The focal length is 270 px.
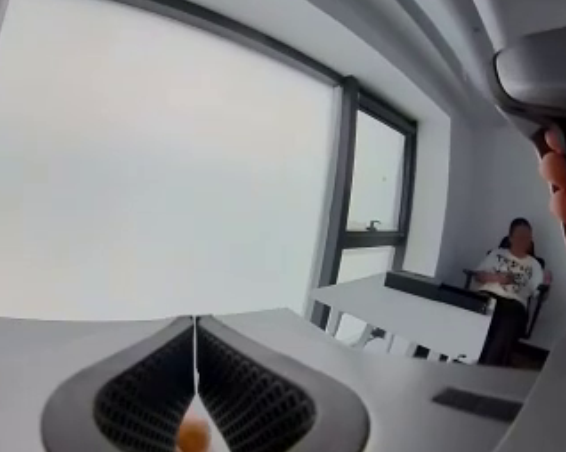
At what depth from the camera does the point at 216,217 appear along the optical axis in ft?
3.425

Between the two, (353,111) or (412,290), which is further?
(353,111)

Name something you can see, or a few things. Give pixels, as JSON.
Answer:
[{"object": "food", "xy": [191, 440]}]

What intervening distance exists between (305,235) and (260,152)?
517 mm

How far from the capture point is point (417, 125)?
1971 millimetres

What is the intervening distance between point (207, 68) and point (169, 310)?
965 millimetres

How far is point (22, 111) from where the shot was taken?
48.6 cm

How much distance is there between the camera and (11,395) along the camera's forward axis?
0.233 meters

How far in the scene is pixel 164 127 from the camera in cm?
81.9

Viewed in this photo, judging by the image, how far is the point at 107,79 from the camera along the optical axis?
25.39 inches

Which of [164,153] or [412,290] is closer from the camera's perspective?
[164,153]

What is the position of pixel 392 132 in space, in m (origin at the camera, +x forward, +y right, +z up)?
(1.835, 0.778, 0.613)

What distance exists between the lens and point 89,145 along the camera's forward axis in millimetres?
657

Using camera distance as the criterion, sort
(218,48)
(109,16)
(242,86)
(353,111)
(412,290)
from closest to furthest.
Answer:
(109,16), (218,48), (242,86), (412,290), (353,111)

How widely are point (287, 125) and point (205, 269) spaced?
29.16 inches

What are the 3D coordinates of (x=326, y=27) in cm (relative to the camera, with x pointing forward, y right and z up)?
(90.0, 21.4, 74.0)

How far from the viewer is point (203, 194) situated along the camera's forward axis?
984mm

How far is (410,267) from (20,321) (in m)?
2.233
